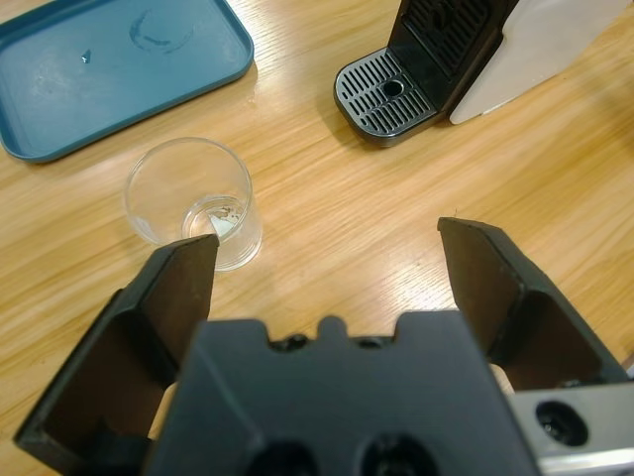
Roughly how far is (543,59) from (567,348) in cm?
31.0

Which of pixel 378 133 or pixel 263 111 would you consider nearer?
pixel 378 133

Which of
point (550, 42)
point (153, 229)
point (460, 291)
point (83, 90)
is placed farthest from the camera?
point (83, 90)

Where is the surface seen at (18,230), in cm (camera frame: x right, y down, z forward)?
(-25.1, -2.2, 23.5)

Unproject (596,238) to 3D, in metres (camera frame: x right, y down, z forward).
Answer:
(0.270, -0.018, 0.286)

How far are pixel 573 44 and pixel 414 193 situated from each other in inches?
7.88

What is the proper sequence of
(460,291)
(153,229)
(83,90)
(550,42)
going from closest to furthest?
(460,291) < (153,229) < (550,42) < (83,90)

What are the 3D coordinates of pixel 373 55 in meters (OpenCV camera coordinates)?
(0.047, -0.190, 0.276)

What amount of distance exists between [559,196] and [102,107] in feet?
1.459

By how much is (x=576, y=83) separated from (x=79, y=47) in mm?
531

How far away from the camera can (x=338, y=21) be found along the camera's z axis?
31.5 centimetres

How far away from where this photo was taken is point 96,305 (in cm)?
22.9

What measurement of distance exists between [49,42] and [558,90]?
1.761ft

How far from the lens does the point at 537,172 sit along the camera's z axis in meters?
0.297

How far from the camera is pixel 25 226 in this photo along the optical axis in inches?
9.32

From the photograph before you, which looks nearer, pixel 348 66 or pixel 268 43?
pixel 348 66

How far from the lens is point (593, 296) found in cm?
27.2

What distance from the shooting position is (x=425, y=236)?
269 millimetres

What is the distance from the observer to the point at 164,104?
0.265m

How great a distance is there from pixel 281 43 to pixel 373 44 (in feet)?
0.321

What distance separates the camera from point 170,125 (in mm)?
269

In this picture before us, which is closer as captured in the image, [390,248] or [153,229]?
[153,229]

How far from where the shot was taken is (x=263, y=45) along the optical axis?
29.9 cm
